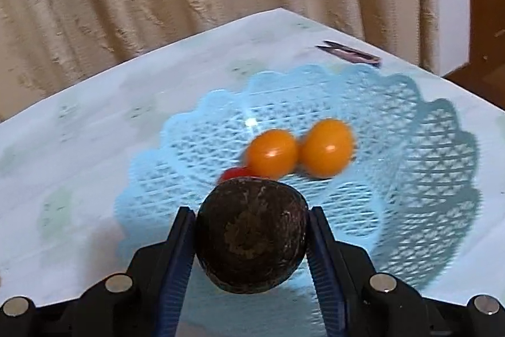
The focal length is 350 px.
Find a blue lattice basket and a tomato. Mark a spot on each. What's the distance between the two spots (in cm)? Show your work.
Blue lattice basket: at (405, 199), depth ≈ 20.2 cm
Tomato: at (326, 150), depth ≈ 23.1 cm
Difference in the image plane ≈ 5.6 cm
Depth difference = 23.1 − 20.2 = 2.9 cm
Total distance = √(difference in the image plane² + depth difference²) = √(5.6² + 2.9²) = 6.3 cm
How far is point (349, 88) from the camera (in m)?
0.263
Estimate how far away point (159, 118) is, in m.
0.387
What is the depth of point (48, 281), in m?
0.230
